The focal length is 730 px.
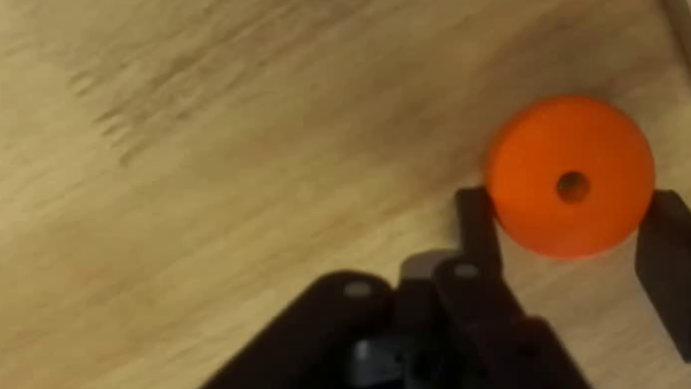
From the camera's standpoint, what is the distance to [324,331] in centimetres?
11.0

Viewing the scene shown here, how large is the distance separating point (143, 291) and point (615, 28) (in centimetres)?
12.6

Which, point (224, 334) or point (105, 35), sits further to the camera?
point (224, 334)

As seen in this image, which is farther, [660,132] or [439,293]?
[660,132]

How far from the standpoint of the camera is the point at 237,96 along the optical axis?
0.543 feet

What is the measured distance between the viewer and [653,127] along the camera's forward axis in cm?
16.8

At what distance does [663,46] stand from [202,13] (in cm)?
10.5

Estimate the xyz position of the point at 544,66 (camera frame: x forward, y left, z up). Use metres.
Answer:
(0.163, -0.046, 0.030)

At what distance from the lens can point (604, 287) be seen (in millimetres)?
179

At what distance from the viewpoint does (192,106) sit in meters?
0.17

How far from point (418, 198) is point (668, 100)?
0.06 metres

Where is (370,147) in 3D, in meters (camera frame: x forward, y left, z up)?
(0.169, -0.006, 0.011)

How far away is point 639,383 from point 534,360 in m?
0.11

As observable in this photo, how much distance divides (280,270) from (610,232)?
0.08m

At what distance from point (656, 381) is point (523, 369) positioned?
115 mm

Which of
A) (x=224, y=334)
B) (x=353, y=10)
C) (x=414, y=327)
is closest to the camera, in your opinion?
(x=414, y=327)

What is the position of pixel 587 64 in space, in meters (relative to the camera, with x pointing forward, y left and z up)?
(0.163, -0.056, 0.030)

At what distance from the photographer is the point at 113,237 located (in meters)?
0.17

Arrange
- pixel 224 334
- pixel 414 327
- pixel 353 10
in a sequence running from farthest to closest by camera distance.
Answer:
pixel 224 334, pixel 353 10, pixel 414 327

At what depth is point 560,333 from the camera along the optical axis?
0.18 m

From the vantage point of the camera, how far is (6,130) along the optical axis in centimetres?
16.8

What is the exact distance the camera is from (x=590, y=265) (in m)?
0.18

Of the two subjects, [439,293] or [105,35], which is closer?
[439,293]
